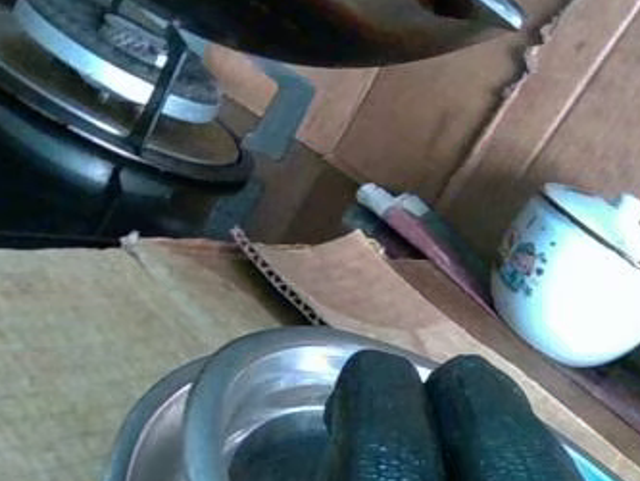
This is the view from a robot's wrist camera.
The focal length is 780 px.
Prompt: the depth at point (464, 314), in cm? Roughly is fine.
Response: about 46 cm

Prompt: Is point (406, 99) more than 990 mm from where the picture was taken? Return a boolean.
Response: false

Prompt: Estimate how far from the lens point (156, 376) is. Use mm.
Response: about 231 mm

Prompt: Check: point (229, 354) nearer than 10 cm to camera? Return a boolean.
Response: false

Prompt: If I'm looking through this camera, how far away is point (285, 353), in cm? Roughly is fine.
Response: about 18 cm

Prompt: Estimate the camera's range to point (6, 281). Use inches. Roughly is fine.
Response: about 9 in

